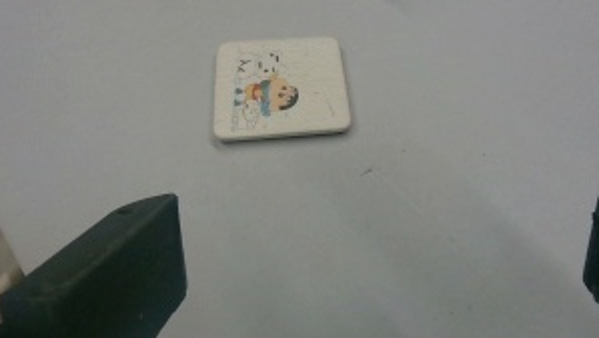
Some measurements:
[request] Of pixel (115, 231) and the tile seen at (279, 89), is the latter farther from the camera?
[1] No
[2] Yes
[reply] [2]
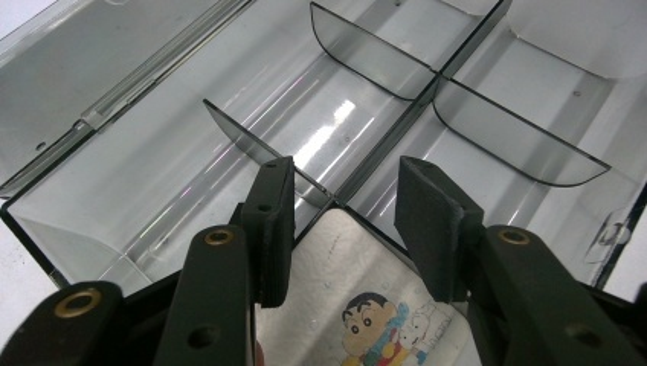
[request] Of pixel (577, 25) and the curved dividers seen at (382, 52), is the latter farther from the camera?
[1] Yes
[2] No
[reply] [2]
